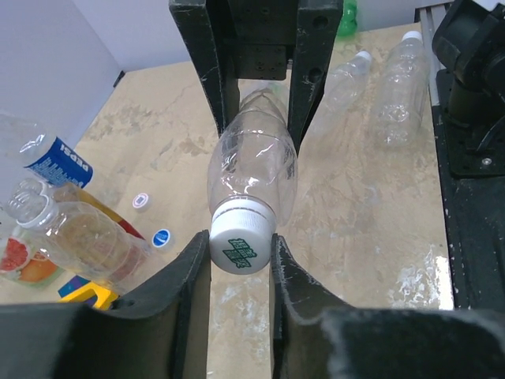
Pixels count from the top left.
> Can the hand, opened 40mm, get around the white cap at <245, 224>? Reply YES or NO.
YES
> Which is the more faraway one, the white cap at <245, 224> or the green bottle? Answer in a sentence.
In this photo, of the white cap at <245, 224> and the green bottle, the more distant one is the green bottle.
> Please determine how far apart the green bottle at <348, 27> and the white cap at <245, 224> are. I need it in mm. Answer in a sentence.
The direct distance between the green bottle at <348, 27> and the white cap at <245, 224> works out to 592mm.
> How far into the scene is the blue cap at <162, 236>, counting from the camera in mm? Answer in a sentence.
The depth of the blue cap at <162, 236> is 438mm.
